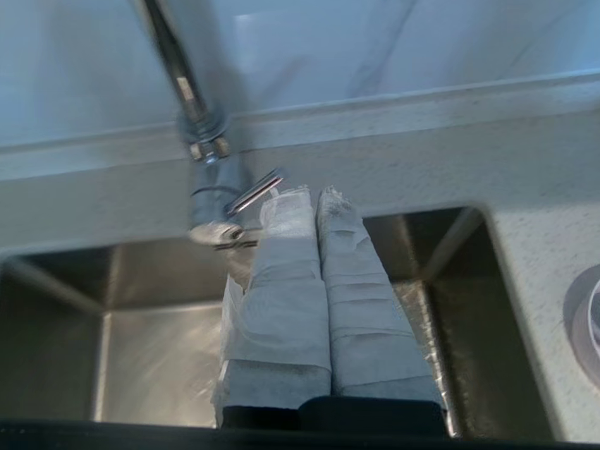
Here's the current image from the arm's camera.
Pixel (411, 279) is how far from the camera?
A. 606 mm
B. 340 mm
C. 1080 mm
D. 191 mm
A
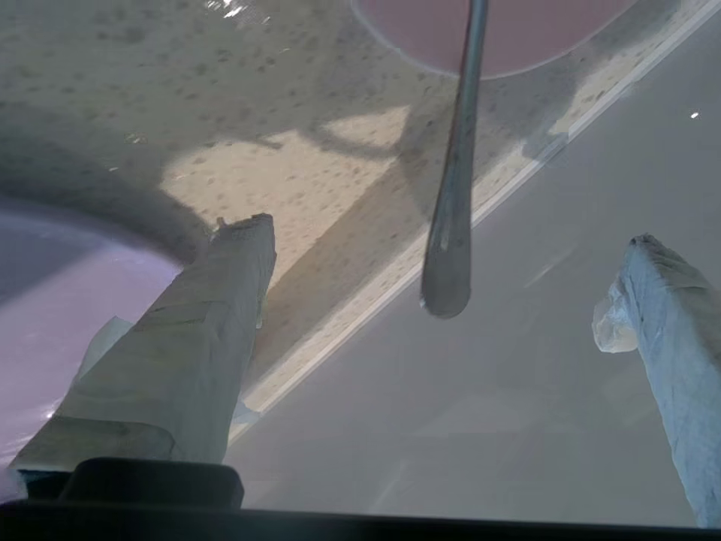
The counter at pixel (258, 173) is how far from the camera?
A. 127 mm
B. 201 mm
B
